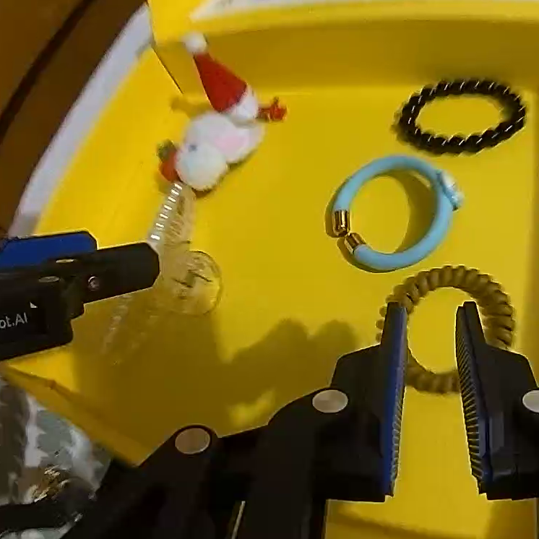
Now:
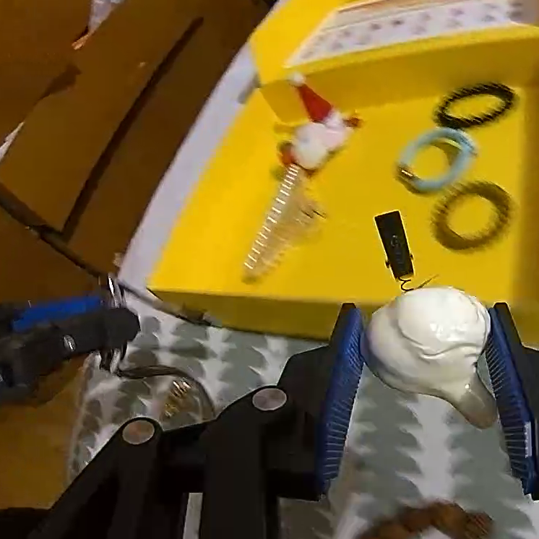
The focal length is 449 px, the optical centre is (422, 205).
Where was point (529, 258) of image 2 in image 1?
hidden
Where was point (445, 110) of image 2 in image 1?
[413, 114]
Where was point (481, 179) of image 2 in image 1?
[465, 255]
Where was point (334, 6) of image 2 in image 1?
out of view
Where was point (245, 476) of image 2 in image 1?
on the gripper
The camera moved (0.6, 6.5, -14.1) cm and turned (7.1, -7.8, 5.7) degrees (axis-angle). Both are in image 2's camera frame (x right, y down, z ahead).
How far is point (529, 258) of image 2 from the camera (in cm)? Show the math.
Match in image 1: hidden, so can't triangulate
Depth by eye ≈ 28.7 cm
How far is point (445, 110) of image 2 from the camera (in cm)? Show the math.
Match in image 1: (413, 114)
Lens distortion: small
With the camera's turn undone = (413, 114) rotated by (-7.1, 7.8, -5.7) degrees = (468, 169)
Parallax in y = 169 - 110 = 59 px
Pixels from centre = 169 - 205 = -36 px
Depth = (focal length · move down - pixels from centre · move ahead) / parallax = (449 · 6.5 - (-36) · (-14.1)) / 59 = (2918.5 - 507.6) / 59 = 2410.9 / 59 = 40.9 cm
